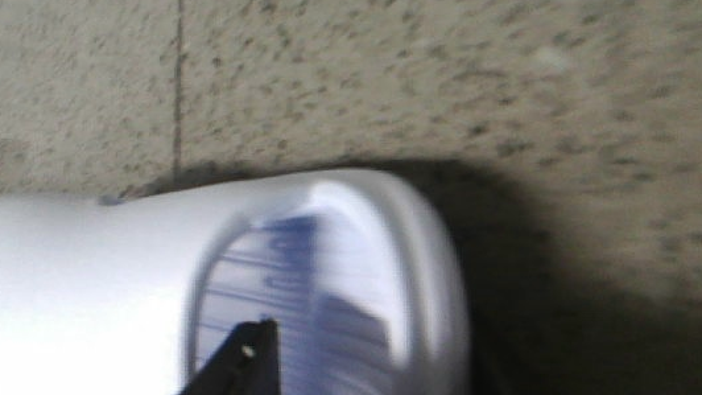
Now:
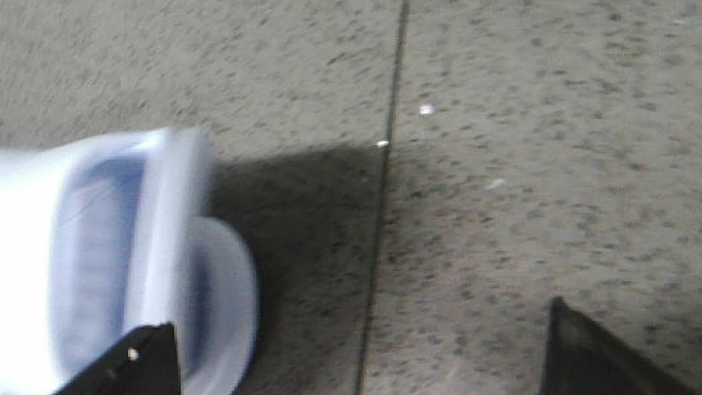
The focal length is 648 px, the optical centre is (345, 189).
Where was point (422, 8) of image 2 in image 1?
[188, 138]
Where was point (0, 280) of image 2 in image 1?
out of view
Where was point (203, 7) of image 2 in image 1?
[18, 110]
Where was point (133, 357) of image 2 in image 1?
on the gripper
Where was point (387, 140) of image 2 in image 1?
hidden
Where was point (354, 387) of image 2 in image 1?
out of view
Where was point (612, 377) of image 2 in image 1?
on the gripper
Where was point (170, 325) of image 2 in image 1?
on the gripper
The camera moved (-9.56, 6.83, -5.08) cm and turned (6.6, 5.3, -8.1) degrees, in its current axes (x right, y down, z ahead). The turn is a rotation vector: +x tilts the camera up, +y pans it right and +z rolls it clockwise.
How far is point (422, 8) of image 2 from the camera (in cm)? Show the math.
Same point in image 1: (188, 138)
Lens distortion: small
With the camera's turn undone = (188, 138) rotated by (-6.6, -5.3, 8.1) degrees = (128, 186)
Disparity in x = 128 - 422 = -294 px
Pixels from centre = 128 - 345 = -217 px
Depth = (focal length * move right - pixels from centre * move ahead) / disparity = (648 * (-9.56) - (-217) * (-5.08)) / (-294) = (-6194.88 - 1102.36) / (-294) = -7297.24 / (-294) = 24.8 cm
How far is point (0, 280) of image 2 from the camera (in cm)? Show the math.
Same point in image 1: out of view, so can't triangulate
Depth by eye: about 19.1 cm
